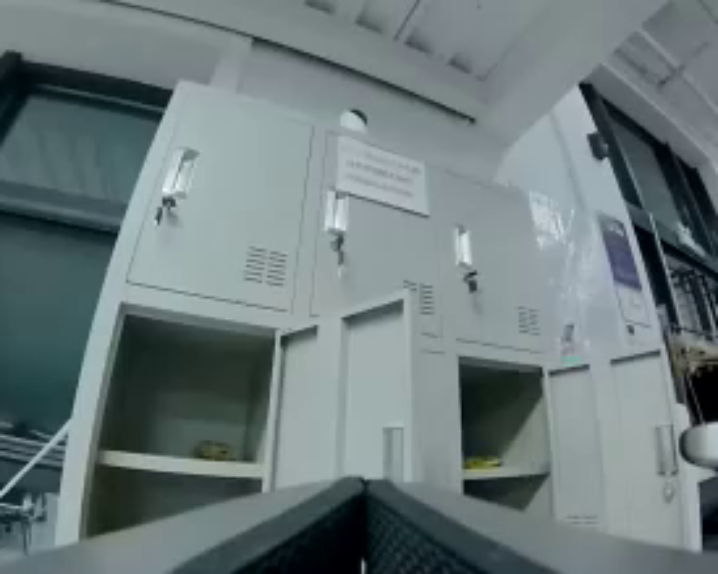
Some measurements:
Question: Please identify which of the open door at (376, 397) and the surface at (155, 184) is nearest the camera.
Answer: The open door at (376, 397)

Question: Which one is less deep in the scene, the surface at (276, 467) or the surface at (614, 376)?
Answer: The surface at (276, 467)

Question: The surface at (352, 258) — depth?
Answer: 71 cm

Question: Relative to the camera, is the surface at (284, 376) nearer than the surface at (276, 30)? True or false?
Answer: True

Question: What's the depth to the surface at (53, 27)?
Answer: 119 cm

